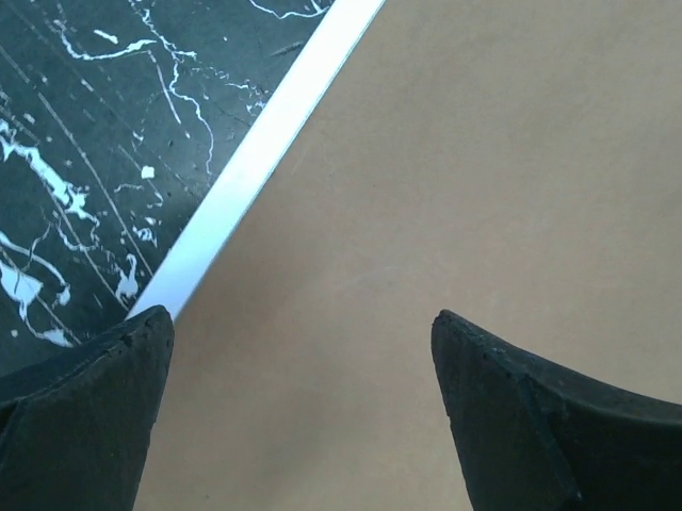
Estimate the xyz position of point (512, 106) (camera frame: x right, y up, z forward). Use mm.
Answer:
(87, 76, 242)

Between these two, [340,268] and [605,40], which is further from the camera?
[605,40]

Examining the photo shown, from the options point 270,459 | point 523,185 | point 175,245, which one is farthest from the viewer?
point 523,185

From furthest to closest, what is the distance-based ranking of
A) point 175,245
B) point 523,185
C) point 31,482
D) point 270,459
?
point 523,185 → point 270,459 → point 175,245 → point 31,482

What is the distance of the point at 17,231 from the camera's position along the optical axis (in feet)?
0.664

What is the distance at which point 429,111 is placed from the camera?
23.1cm

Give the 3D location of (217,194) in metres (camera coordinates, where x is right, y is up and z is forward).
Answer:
(-0.056, 0.028, 0.206)

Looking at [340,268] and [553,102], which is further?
[553,102]

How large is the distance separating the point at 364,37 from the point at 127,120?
0.392ft

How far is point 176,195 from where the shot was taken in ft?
0.723

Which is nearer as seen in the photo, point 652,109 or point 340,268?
point 340,268

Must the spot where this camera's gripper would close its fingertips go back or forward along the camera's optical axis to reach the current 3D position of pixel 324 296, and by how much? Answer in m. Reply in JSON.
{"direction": "forward", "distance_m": 0.075}

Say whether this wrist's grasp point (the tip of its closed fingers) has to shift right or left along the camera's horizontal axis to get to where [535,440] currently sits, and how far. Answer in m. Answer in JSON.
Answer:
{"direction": "right", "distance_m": 0.048}

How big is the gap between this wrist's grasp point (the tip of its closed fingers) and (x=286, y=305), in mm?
72

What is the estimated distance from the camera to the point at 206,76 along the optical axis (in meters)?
0.220

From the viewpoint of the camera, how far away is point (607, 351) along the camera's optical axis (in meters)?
0.272

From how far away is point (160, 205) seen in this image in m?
0.219

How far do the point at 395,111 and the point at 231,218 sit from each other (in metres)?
0.095

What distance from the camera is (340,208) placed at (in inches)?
8.76

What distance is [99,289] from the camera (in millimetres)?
214

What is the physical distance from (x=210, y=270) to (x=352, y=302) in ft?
0.230

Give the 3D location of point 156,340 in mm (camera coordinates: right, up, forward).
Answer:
(-53, -24, 128)

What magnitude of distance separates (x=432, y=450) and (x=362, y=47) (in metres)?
0.208

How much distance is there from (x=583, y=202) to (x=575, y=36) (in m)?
0.087

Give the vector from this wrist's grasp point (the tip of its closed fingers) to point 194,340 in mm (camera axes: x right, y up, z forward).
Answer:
(-55, -20, 60)

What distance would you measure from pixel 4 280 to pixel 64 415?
165mm

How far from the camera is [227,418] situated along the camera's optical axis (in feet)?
0.708
